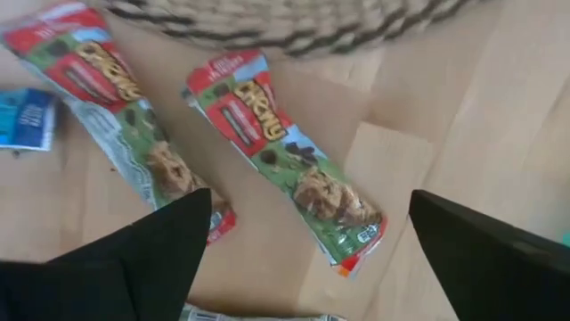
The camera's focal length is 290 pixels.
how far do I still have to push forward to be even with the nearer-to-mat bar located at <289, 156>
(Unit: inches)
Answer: 1.1
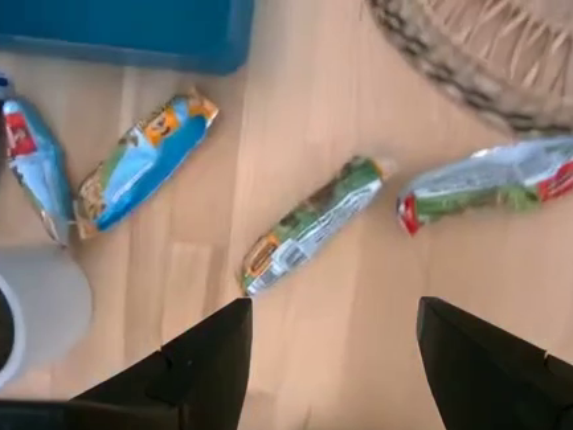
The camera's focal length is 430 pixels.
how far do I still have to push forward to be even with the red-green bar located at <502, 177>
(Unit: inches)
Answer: 6.5
